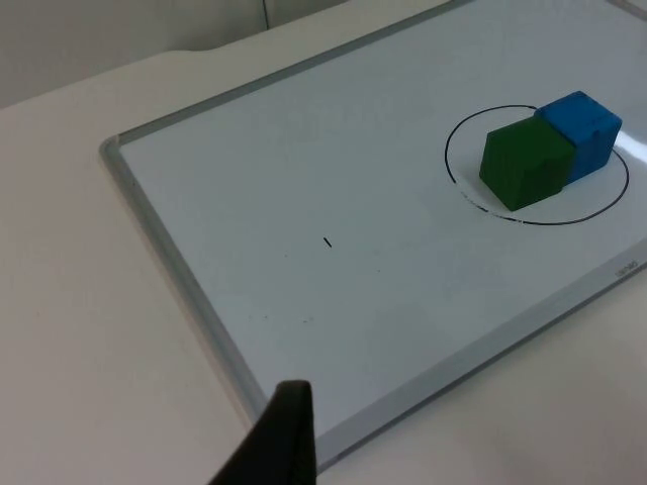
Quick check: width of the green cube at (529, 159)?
It's about 7.4 centimetres across.
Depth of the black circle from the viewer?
50.5 centimetres, roughly.
